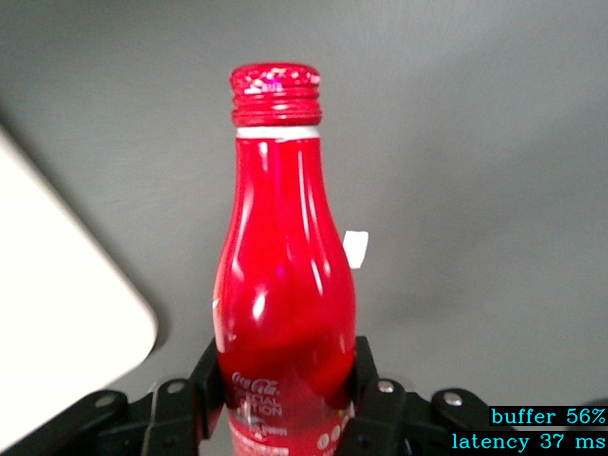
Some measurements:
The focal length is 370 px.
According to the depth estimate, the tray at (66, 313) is 29.5 centimeters from the camera.
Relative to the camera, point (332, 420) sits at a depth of 12.0 centimeters.
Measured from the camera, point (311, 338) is 10.7 centimeters away.
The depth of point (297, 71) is 9.7 centimeters.
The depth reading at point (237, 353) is 11.2 centimeters.
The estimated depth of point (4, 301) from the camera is 29.4 centimeters.
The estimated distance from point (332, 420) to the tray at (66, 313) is 27.0 centimeters.
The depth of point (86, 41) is 25.2 centimeters.
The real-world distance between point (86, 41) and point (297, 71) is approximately 23.4 centimeters.
